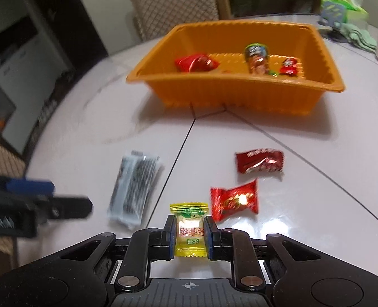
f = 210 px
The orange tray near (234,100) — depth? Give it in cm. About 26.8 centimetres from the camera.
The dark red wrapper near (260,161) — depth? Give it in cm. About 20.5 centimetres from the camera.
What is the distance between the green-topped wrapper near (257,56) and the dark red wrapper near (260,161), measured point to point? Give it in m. It comes to 0.193 metres.
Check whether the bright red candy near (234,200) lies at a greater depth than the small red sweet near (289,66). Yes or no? no
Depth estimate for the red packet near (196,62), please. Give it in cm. The camera is 32.8 centimetres from the red packet near (196,62).
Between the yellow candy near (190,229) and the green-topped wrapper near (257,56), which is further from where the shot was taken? The green-topped wrapper sits farther back.
